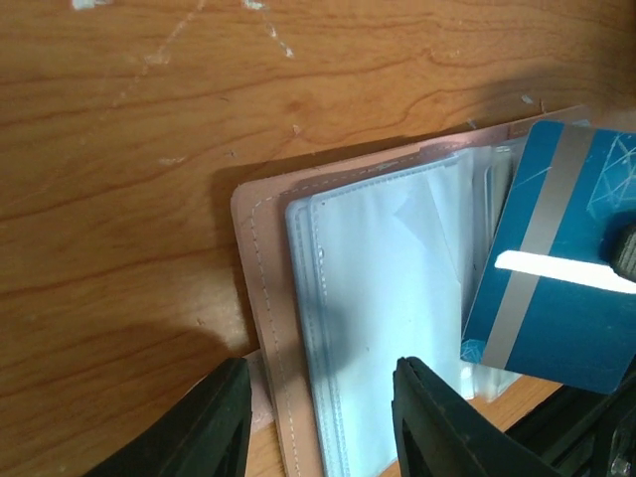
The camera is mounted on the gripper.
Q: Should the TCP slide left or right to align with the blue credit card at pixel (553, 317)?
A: Right
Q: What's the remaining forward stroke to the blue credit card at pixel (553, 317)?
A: 0.036m
